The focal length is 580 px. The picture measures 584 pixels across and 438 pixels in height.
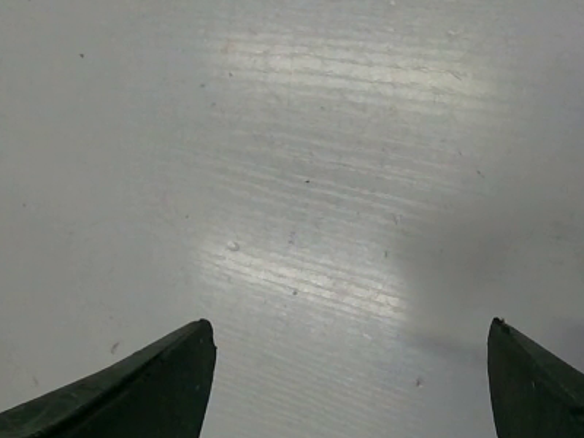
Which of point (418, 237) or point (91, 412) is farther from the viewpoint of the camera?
point (418, 237)

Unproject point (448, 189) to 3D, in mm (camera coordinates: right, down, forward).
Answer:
(55, -11, 198)

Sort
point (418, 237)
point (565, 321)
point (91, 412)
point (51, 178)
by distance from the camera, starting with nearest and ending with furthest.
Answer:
1. point (91, 412)
2. point (565, 321)
3. point (418, 237)
4. point (51, 178)

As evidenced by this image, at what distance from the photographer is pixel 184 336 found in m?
0.13

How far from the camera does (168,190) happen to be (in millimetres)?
254

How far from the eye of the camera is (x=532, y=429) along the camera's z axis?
98mm

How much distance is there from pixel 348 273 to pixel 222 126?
78 mm

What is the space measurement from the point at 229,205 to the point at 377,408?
0.330 feet

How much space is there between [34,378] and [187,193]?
137 millimetres

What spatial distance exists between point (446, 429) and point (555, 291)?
0.07 metres

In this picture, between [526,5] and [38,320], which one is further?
[38,320]

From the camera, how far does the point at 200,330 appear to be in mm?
140

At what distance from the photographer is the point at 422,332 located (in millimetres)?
206

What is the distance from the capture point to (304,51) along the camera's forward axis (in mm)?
220

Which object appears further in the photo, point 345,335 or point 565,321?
point 345,335

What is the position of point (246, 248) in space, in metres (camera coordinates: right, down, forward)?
(-0.018, 0.013, 0.239)

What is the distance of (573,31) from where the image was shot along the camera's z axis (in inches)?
6.95

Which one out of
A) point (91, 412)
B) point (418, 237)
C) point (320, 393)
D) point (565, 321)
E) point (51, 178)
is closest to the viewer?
point (91, 412)

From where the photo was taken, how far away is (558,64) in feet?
0.59

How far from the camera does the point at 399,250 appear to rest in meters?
0.21

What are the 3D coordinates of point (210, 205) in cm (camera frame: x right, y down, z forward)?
(-3.3, -0.5, 24.5)

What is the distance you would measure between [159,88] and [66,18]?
0.06m

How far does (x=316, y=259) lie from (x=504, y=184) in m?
0.08
